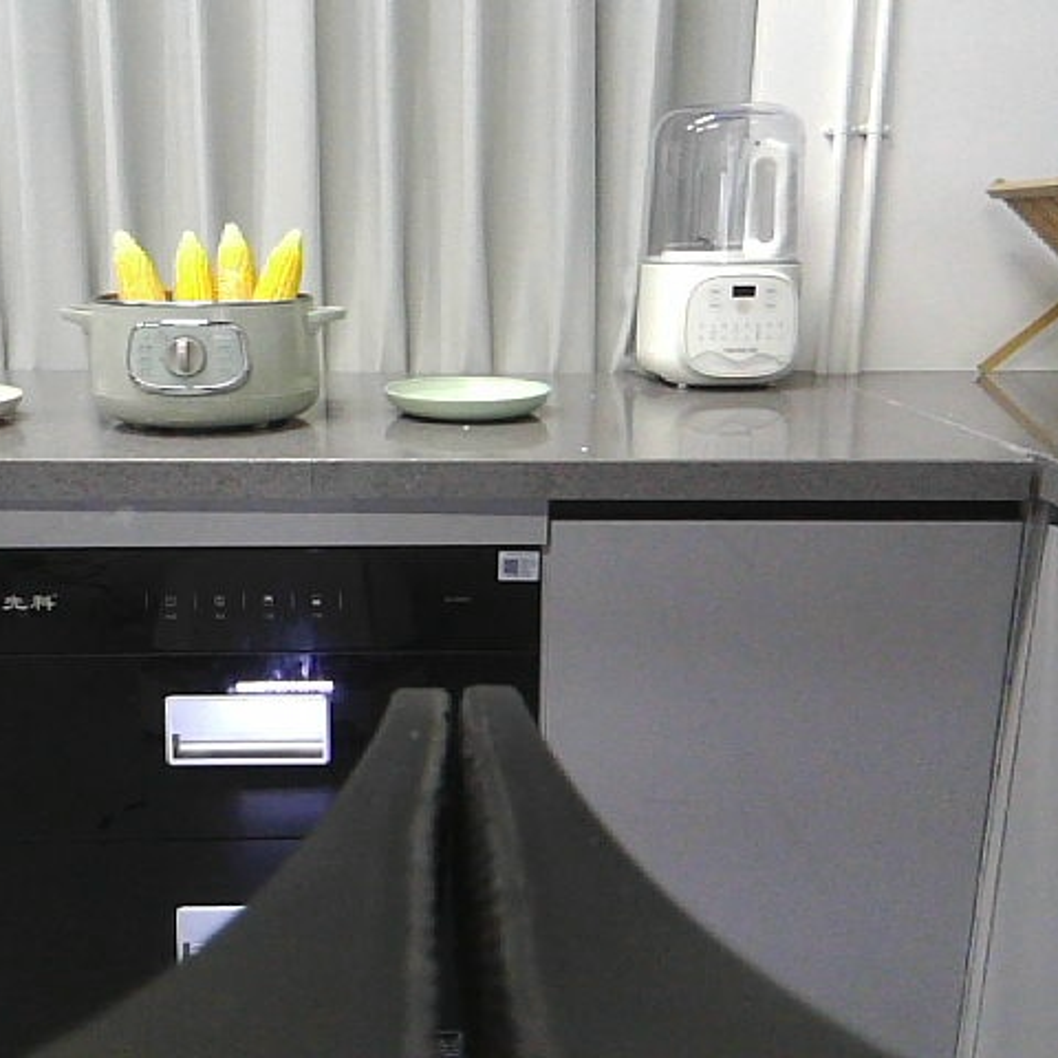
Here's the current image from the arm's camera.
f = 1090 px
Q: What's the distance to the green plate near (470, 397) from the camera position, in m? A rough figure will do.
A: 1.25 meters
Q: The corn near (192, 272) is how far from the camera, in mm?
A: 1244 millimeters
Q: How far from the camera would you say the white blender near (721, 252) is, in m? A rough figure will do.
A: 1.39 meters
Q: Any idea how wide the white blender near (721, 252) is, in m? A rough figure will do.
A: 0.19 meters
